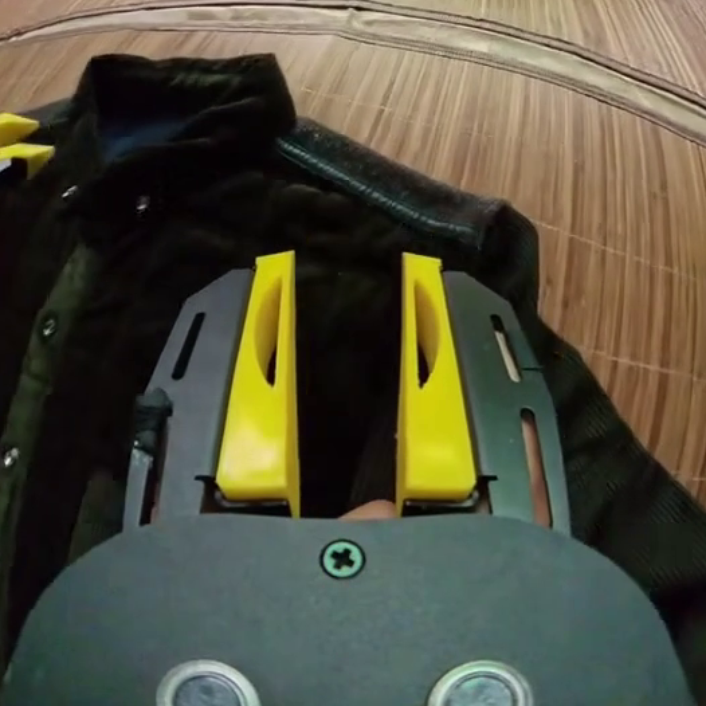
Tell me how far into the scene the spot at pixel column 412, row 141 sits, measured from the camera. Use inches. 8.0 inches
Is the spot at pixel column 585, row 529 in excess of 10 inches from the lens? Nope
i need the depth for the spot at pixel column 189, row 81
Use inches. 7.7 inches
